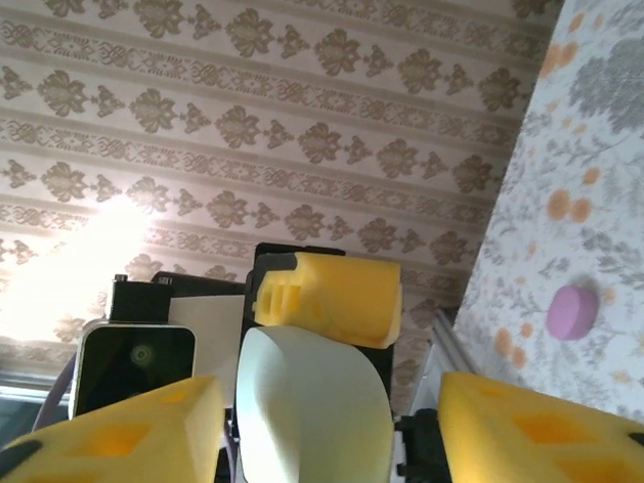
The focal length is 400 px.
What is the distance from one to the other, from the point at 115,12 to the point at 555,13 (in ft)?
2.198

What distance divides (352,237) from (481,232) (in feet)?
0.783

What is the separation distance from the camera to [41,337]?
76.5cm

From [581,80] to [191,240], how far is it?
628 mm

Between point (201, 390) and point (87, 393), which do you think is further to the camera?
point (87, 393)

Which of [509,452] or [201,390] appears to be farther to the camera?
[201,390]

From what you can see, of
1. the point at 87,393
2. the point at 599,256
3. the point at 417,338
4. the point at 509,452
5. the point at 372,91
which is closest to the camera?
the point at 509,452

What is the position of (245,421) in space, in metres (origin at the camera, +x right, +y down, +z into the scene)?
(-0.021, 0.049, 0.109)

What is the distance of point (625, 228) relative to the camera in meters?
0.386

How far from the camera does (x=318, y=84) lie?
63.5 cm

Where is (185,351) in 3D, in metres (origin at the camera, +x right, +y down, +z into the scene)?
(-0.055, 0.045, 0.162)

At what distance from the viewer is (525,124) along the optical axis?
0.584 metres

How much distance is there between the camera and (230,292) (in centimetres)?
19.3

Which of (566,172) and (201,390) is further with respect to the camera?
(566,172)

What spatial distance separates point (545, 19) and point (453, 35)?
14.6cm

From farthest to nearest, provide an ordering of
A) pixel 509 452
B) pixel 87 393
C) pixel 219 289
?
pixel 219 289, pixel 87 393, pixel 509 452

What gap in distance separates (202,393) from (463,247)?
2.358ft

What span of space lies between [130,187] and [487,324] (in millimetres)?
619

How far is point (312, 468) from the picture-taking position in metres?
0.078

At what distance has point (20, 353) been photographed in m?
0.775

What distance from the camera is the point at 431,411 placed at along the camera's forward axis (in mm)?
484

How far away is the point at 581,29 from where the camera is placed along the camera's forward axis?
496mm

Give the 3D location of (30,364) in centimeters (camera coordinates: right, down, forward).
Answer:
(-57.5, 24.3, 78.5)
